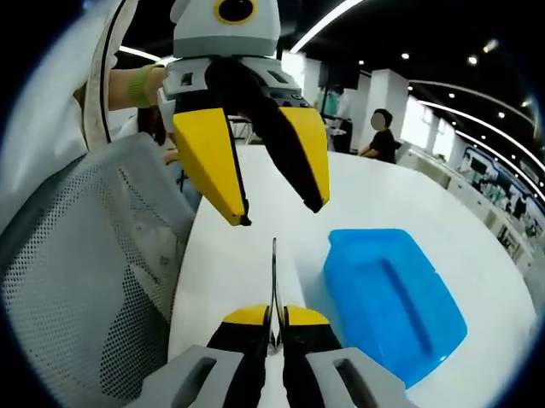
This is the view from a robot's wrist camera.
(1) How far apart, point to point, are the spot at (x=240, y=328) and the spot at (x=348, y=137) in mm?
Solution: ~2652 millimetres
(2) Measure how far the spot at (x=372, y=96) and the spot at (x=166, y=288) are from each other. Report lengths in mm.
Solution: I get 4396 millimetres.
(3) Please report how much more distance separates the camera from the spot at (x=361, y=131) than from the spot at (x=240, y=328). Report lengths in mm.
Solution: That's about 3758 millimetres.
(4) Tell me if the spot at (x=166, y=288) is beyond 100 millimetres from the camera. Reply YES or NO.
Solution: YES
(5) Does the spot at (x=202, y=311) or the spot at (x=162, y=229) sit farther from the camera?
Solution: The spot at (x=162, y=229) lies farther out.
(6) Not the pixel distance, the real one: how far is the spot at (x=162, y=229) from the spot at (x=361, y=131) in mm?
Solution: I get 4675 millimetres.
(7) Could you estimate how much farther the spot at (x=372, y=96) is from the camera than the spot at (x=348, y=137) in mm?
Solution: by 734 millimetres
